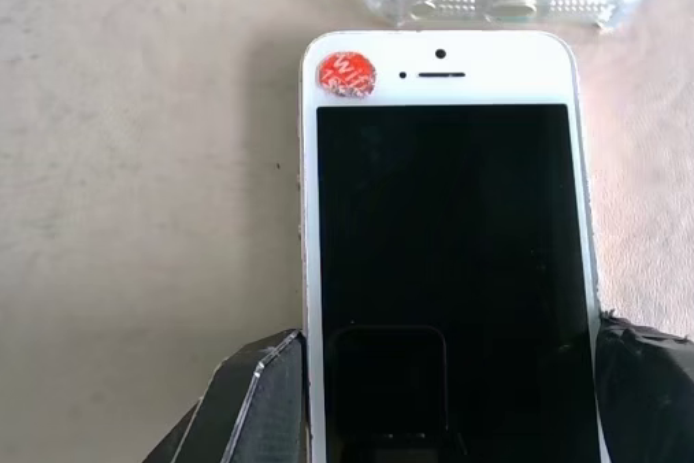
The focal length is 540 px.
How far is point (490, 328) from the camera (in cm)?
9.8
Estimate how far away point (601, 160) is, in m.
0.119
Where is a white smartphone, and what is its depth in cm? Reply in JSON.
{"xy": [446, 317], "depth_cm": 9.8}
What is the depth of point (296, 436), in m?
0.091
